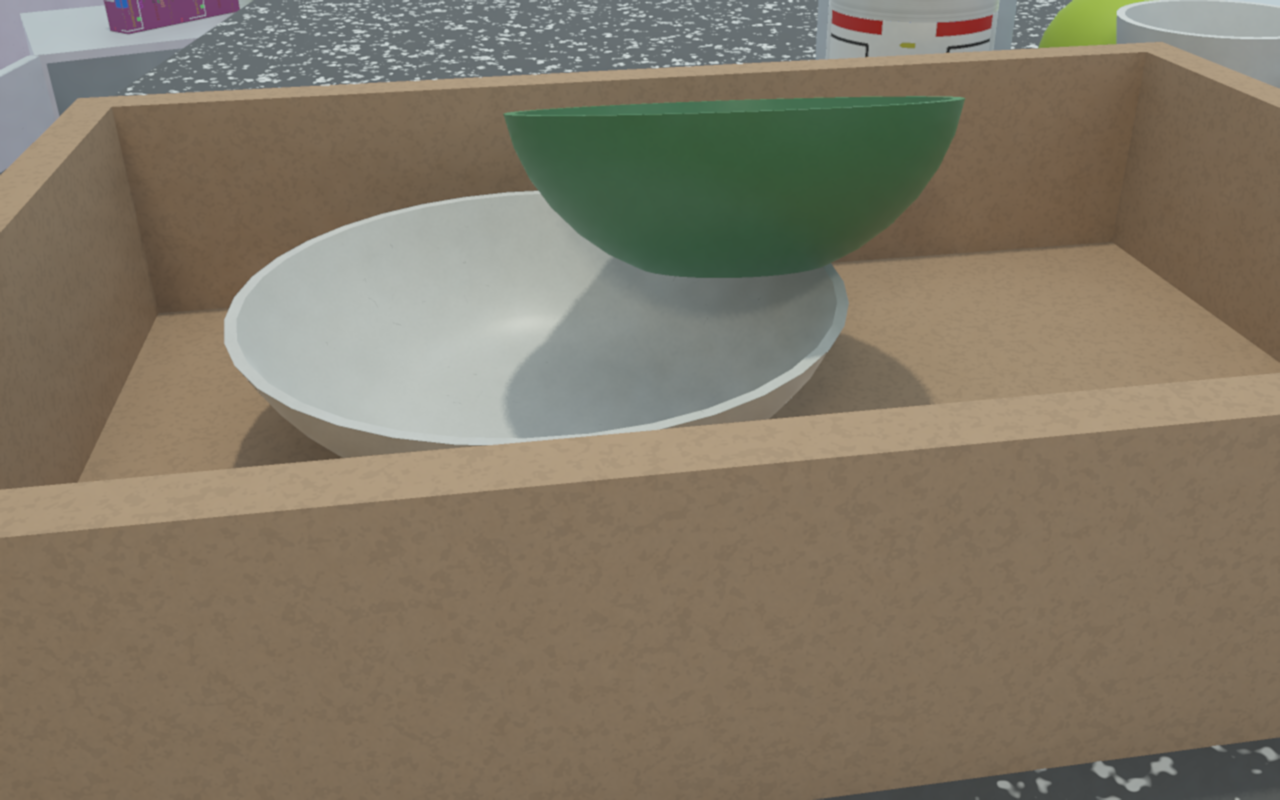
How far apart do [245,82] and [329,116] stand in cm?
36.3

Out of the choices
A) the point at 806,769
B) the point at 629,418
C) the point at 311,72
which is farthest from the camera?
the point at 311,72

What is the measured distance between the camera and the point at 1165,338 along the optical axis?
386 mm

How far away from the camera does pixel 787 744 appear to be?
0.707 feet

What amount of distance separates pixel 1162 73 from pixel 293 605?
1.188ft

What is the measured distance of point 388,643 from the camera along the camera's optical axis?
0.191 m

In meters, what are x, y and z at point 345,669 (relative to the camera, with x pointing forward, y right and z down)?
(0.192, -0.047, 0.043)

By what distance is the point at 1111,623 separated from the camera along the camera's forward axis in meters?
0.214

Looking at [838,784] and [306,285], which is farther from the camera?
[306,285]

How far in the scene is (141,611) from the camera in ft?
0.594

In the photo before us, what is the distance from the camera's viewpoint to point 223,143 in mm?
391

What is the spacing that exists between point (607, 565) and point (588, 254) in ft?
0.702

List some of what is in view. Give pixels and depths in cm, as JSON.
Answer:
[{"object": "bowl", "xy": [513, 334], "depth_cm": 38.0}]

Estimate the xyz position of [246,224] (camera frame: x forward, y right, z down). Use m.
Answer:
(0.405, -0.133, -0.059)

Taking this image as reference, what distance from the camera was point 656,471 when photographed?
7.26 inches

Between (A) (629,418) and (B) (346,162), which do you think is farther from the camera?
(B) (346,162)

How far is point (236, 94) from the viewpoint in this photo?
0.392 m

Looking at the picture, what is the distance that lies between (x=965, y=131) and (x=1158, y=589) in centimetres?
25.5
